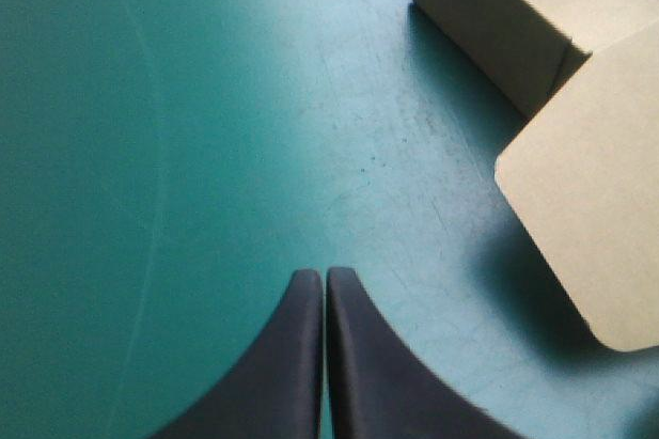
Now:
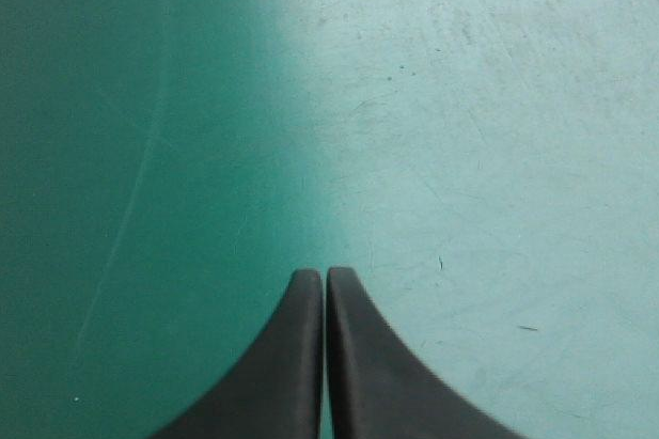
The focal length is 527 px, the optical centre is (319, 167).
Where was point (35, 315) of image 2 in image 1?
[68, 413]
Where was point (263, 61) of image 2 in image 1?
[250, 155]
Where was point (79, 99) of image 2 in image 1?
[86, 199]
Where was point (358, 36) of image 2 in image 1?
[334, 127]
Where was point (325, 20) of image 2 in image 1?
[304, 111]
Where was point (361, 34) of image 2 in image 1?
[336, 125]
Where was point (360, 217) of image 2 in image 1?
hidden
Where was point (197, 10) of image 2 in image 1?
[187, 102]
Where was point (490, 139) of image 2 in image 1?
[450, 229]
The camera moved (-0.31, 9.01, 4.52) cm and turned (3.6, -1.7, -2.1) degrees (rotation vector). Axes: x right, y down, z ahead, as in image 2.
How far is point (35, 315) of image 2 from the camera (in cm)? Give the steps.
In image 1: (68, 413)
Lens distortion: small
Corrected for the turn = (68, 413) rotated by (-3.6, 1.7, 2.1) degrees = (70, 441)
Shift in y = 441 - 315 = 126 px
Pixels from centre = 441 - 167 = 274 px
Depth = (focal length * move down - pixels from centre * move ahead) / shift = (527 * 9.01 - 274 * 4.52) / 126 = (4748.27 - 1238.48) / 126 = 3509.79 / 126 = 27.9 cm
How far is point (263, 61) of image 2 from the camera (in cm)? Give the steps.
In image 1: (250, 155)
Lens distortion: small
Corrected for the turn = (250, 155) rotated by (-3.6, 1.7, 2.1) degrees = (266, 186)
Shift in y = 186 - 61 = 125 px
Pixels from centre = 186 - 167 = 19 px
Depth = (focal length * move down - pixels from centre * move ahead) / shift = (527 * 9.01 - 19 * 4.52) / 125 = (4748.27 - 85.88) / 125 = 4662.39 / 125 = 37.3 cm
